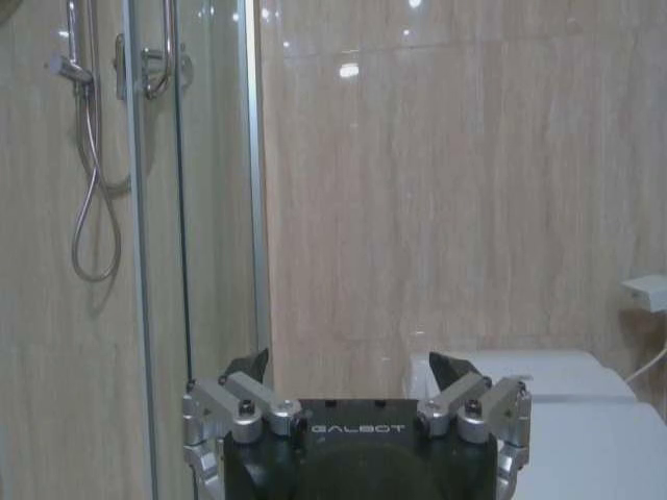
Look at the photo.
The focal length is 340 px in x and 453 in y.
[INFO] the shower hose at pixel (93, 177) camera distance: 99.3 centimeters
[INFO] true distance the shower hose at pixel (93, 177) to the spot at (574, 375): 130.0 centimeters
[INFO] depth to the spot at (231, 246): 82.7 centimeters
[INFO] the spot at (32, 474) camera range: 102.4 centimeters
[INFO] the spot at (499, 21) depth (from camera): 88.7 centimeters
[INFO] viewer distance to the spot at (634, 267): 88.8 centimeters
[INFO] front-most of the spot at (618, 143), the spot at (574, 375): The spot at (574, 375)
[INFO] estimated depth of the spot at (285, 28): 94.3 centimeters
